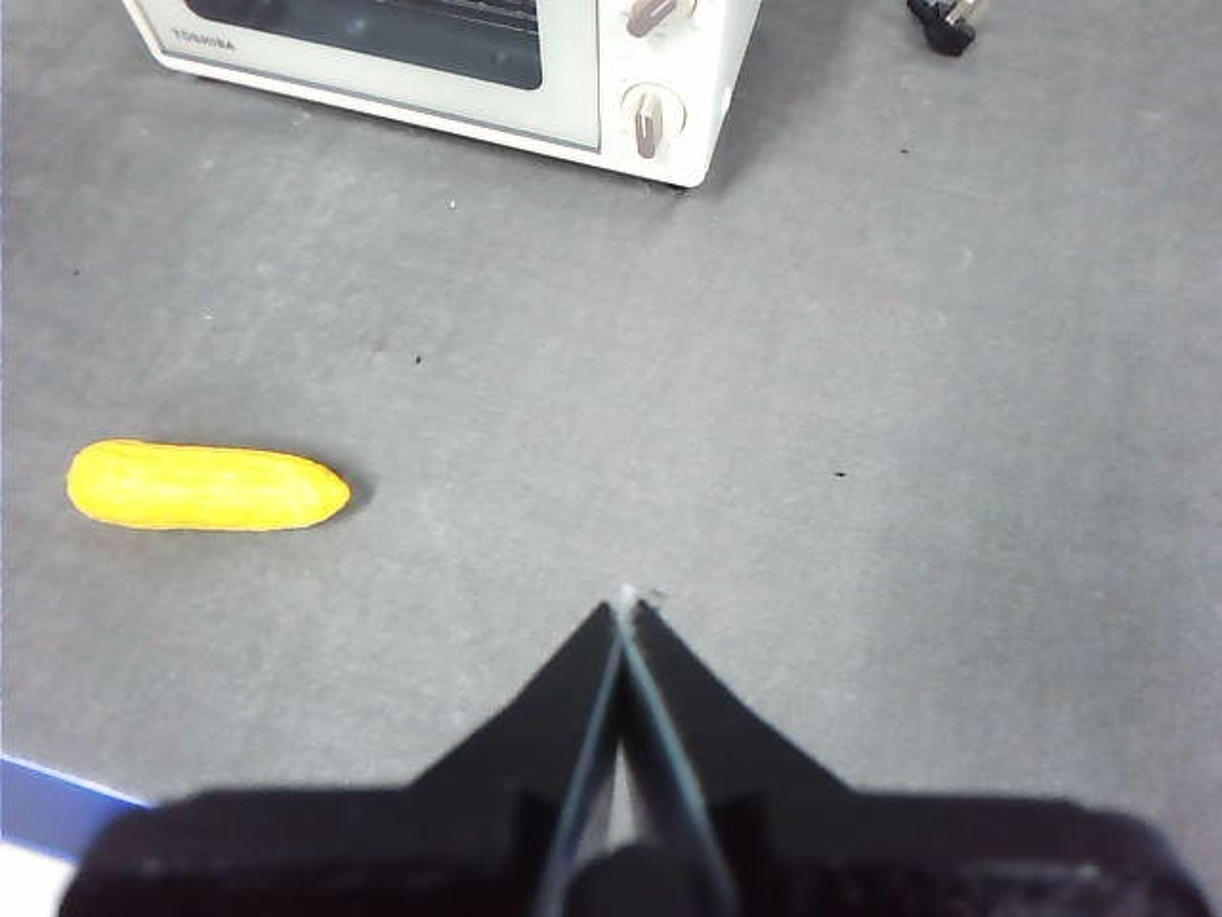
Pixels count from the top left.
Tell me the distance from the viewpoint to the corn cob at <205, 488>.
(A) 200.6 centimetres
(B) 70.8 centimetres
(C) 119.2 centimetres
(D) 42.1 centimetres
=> D
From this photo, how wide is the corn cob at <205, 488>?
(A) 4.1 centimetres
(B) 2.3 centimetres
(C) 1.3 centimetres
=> A
